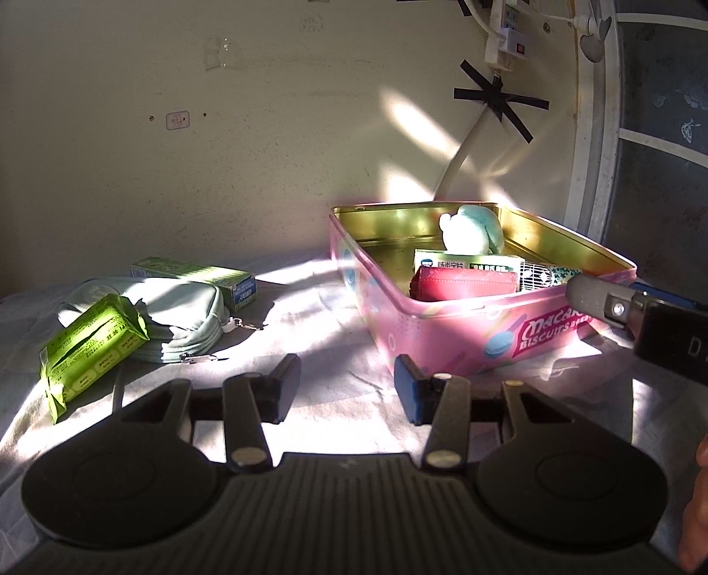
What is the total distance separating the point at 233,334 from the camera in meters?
0.298

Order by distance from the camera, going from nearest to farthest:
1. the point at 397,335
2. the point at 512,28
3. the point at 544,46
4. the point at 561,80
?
the point at 397,335 < the point at 512,28 < the point at 544,46 < the point at 561,80

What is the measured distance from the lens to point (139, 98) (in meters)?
0.329

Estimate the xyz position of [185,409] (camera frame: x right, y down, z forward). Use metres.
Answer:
(-0.044, 0.034, 0.078)

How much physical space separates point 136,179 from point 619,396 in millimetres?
609

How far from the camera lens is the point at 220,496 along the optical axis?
49 mm

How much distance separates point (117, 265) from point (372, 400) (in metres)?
0.437

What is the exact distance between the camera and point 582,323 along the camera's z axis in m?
0.255

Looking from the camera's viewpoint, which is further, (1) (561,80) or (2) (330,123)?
(1) (561,80)

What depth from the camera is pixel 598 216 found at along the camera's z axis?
56.4cm

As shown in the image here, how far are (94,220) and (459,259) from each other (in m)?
0.505

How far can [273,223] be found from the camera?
47.0 centimetres

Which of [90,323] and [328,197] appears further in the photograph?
[328,197]

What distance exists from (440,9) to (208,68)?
0.363 m

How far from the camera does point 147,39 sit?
0.289m

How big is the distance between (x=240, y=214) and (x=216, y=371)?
0.878 feet

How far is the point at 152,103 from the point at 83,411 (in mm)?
382

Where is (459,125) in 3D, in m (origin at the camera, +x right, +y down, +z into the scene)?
(0.185, -0.260, 0.471)

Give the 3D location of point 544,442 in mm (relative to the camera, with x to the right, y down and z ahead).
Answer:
(45, 36, 58)

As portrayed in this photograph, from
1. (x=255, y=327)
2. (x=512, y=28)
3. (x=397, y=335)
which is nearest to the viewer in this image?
(x=397, y=335)

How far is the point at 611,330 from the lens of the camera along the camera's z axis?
0.278 m

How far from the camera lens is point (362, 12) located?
1.153 ft

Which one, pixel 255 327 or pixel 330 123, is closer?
pixel 255 327
